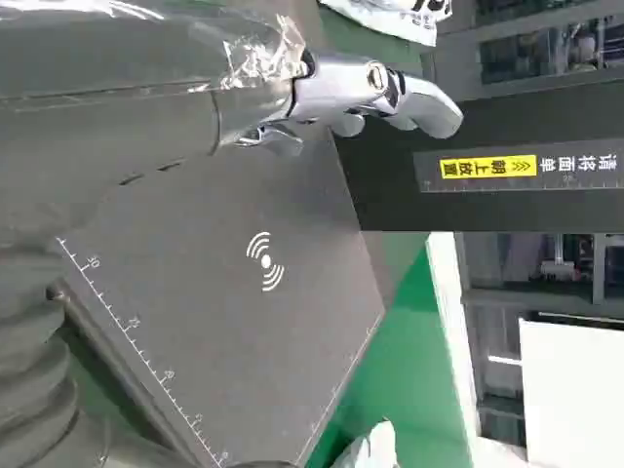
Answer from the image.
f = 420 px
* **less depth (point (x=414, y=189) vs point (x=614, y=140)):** point (x=614, y=140)
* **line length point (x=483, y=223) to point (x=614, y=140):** 149 millimetres
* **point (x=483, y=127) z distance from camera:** 395 millimetres
